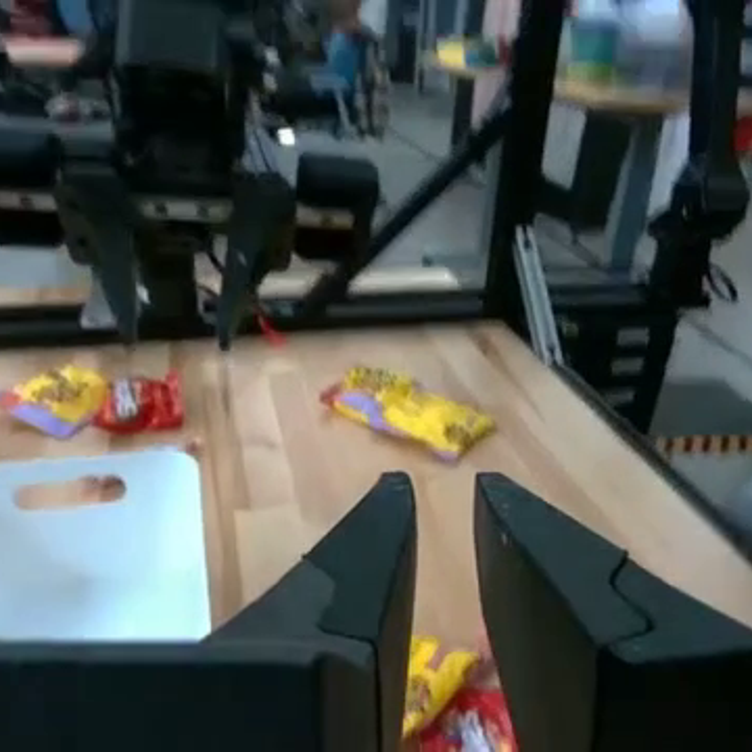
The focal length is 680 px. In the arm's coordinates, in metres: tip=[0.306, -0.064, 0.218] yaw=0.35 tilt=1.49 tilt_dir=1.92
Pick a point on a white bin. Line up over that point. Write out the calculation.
White bin: at (82, 573)
Where the gripper would land: below the picture
Gap right in the picture ≈ -0.172 m
Gap up in the picture ≈ 0.211 m
Picture right, in the arm's axes = (cos(yaw), sin(yaw)) = (cos(0.35), sin(0.35)) = (0.939, 0.343)
Picture up, in the arm's axes = (-sin(yaw), cos(yaw)) = (-0.343, 0.939)
Move = gap right · picture right + gap up · picture up = -0.172 · (0.939, 0.343) + 0.211 · (-0.343, 0.939) = (-0.234, 0.139) m
New position = tip + move = (0.306, -0.064) + (-0.234, 0.139) = (0.072, 0.075) m
Distance to move = √((-0.234)² + 0.139²) = 0.272 m
Lined up before moving (within 0.02 m)? 0.272 ≥ 0.02, so no
